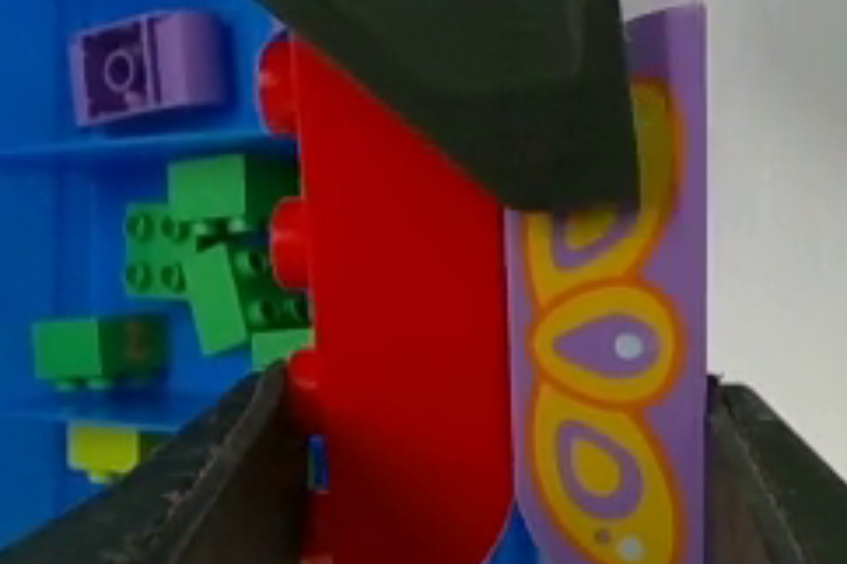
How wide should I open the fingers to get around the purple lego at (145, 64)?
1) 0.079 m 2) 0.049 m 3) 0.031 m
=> 3) 0.031 m
